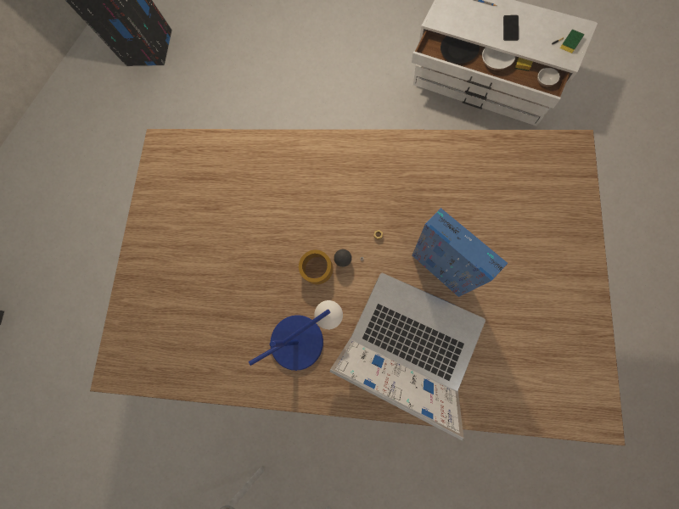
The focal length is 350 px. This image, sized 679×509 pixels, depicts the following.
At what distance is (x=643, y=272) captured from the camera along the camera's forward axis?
1799 mm

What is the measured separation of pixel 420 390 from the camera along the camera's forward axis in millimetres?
876

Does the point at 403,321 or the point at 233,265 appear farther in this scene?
the point at 233,265

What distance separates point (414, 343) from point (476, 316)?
19.1cm

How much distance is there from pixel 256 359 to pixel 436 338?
1.622ft

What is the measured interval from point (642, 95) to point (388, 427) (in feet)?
7.763

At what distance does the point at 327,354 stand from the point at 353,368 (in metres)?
0.175

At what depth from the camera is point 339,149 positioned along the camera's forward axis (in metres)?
1.164

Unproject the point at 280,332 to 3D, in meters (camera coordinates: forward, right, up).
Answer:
(1.032, -0.175, -0.233)

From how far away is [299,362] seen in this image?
1006 mm

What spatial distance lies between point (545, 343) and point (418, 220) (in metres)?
0.493

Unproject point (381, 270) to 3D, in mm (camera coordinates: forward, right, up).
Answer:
(1056, 128, -48)

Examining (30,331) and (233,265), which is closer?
(233,265)

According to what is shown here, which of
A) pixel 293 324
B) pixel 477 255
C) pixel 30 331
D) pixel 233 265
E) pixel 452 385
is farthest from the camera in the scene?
pixel 30 331

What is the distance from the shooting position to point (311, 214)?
44.18 inches

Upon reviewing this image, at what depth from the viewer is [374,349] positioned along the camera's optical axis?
99.4cm

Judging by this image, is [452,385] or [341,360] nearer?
[341,360]

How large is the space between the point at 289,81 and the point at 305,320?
1.855 meters

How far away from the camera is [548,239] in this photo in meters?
1.024

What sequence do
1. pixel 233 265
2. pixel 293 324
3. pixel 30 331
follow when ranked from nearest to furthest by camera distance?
pixel 293 324, pixel 233 265, pixel 30 331

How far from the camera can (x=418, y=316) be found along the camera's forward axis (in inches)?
39.44

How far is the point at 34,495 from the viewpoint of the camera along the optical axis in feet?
6.137

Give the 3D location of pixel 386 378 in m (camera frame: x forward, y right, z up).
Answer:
(0.870, 0.118, -0.311)
